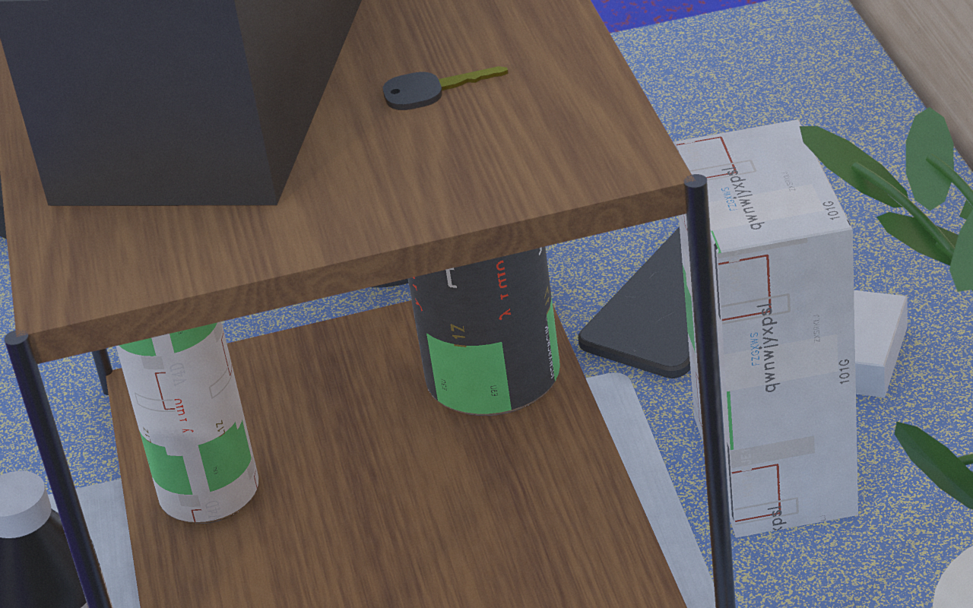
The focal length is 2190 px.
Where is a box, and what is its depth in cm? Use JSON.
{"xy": [778, 327], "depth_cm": 102.1}
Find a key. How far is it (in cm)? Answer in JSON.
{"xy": [429, 87], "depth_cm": 88.6}
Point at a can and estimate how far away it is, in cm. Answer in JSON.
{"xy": [191, 422], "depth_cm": 108.6}
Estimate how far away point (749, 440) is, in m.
1.060
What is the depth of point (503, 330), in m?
1.137
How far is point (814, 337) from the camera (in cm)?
102.8
